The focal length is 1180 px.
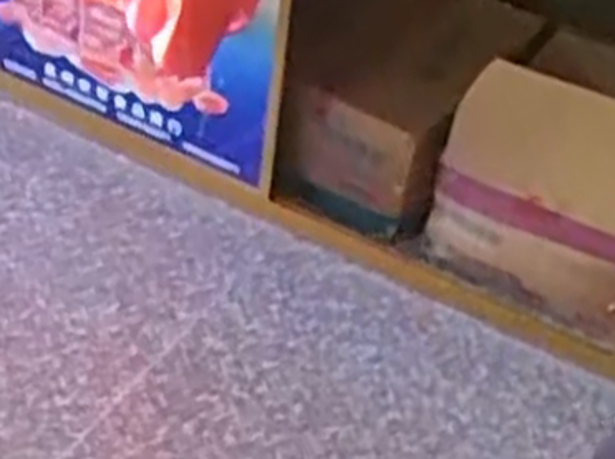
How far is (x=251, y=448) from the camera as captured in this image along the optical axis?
1.31m

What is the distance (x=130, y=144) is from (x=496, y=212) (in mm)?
553

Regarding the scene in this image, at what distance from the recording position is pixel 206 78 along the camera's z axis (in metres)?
1.51

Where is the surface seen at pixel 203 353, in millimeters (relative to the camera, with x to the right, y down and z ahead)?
(-123, 145, 1403)

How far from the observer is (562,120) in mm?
1434

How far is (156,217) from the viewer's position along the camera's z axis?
5.231 feet

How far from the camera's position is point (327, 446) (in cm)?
131.9

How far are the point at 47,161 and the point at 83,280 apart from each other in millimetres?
289

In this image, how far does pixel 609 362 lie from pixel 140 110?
71.0 centimetres

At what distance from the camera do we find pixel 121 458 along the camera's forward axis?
4.147 feet

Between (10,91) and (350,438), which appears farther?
(10,91)

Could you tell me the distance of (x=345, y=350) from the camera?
144.1 cm

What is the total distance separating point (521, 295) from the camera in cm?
153.3

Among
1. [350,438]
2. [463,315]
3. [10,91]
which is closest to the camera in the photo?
[350,438]

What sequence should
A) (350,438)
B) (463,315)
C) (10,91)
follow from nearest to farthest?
(350,438)
(463,315)
(10,91)

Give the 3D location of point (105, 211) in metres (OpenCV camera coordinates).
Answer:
(-0.273, -0.025, 1.591)

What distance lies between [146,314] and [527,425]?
464 millimetres

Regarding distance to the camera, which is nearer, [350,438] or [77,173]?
[350,438]

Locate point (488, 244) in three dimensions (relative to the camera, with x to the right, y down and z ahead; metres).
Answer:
(0.224, 0.017, 1.489)

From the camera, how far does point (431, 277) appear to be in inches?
60.50

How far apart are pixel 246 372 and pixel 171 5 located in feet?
1.45

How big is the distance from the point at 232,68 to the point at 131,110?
0.22 metres
